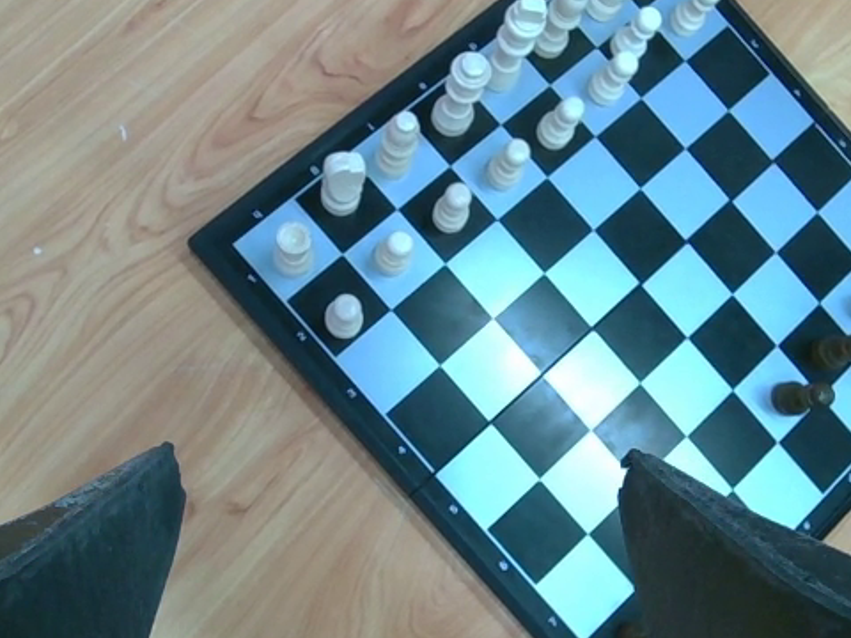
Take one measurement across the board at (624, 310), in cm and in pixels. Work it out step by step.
Real size ≈ 28.1 cm
Edges: (411, 67), (822, 534)
Size in the image = √((822 − 411)² + (534 − 67)²) = 622 px
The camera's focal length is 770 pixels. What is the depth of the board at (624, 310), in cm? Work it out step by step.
Depth = focal length × real size / size in the image = 770 × 28.1 / 622 = 34.8 cm
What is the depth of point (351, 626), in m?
0.33
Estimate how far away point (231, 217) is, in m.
0.33
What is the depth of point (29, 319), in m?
0.32
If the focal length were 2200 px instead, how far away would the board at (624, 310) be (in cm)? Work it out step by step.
Depth = focal length × real size / size in the image = 2200 × 28.1 / 622 = 99.4 cm
